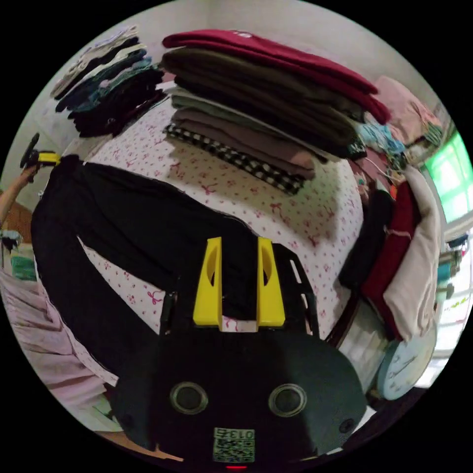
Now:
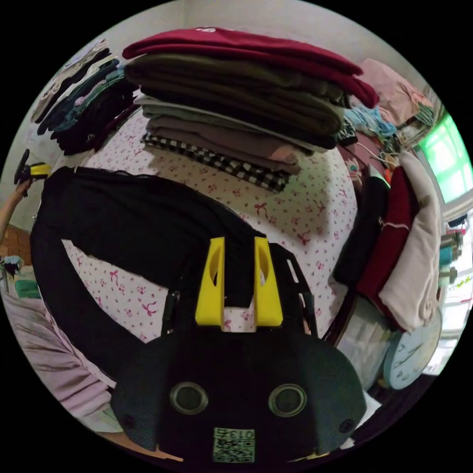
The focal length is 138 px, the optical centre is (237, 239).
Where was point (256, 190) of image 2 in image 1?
[272, 190]
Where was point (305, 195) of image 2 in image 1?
[317, 200]
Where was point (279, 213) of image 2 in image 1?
[292, 214]
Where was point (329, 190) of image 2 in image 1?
[339, 199]
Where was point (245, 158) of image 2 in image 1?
[265, 159]
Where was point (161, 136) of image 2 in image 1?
[185, 128]
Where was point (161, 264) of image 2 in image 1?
[174, 251]
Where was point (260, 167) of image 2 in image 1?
[279, 169]
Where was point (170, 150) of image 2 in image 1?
[192, 143]
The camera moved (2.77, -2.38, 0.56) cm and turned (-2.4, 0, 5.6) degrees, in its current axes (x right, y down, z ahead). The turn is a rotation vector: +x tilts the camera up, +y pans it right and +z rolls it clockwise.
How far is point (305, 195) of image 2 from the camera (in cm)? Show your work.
Same point in image 1: (317, 200)
Lens distortion: too large to triangulate
Estimated depth ≈ 30.1 cm
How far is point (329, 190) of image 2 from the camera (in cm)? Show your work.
Same point in image 1: (339, 199)
Lens distortion: too large to triangulate
Estimated depth ≈ 31.4 cm
